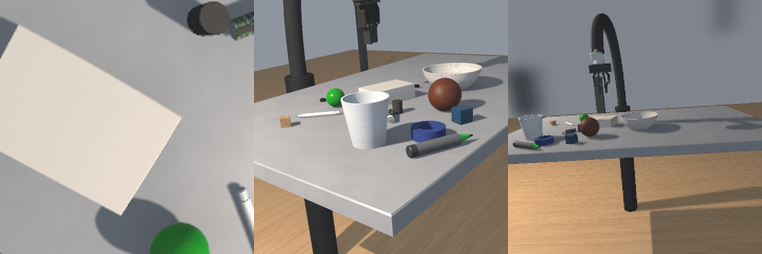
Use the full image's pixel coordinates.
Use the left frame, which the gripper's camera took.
please estimate depth for the box seen at (70, 120)
[metres]
Approximately 0.226 m.
Give me the depth of the ball seen at (178, 253). [metres]
Close to 0.247 m.
Along the viewing direction, how far away is the cap seen at (209, 19)? [metres]
Roughly 0.235 m.
